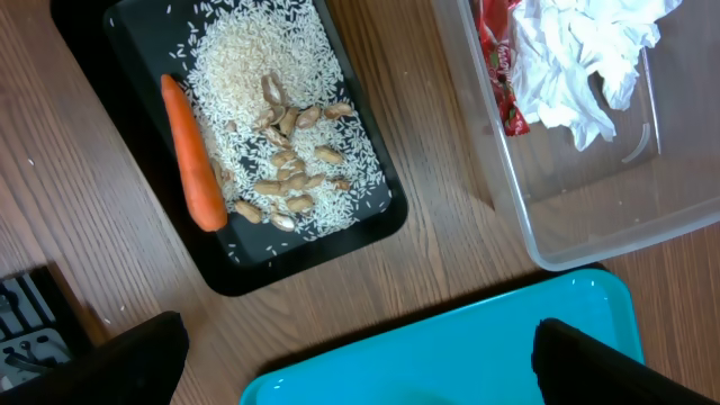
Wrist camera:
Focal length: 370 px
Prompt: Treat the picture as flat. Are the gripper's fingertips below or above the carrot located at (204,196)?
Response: In the picture, the gripper's fingertips are below the carrot located at (204,196).

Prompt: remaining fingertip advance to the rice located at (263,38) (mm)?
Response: 255 mm.

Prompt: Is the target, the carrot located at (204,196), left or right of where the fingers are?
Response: Hmm, left.

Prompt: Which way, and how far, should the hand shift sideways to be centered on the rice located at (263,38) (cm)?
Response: For the rice located at (263,38): 8.0 cm left.

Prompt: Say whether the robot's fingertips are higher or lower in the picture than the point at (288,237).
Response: The robot's fingertips are lower in the picture.

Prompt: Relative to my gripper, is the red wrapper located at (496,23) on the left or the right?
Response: Right, I think.

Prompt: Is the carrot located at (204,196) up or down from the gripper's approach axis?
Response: Go down.

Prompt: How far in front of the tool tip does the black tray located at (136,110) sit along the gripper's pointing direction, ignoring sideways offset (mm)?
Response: The black tray located at (136,110): 238 mm.

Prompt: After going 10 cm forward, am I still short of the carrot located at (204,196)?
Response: yes

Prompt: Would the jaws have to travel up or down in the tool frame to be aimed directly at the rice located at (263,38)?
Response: Move the gripper up.

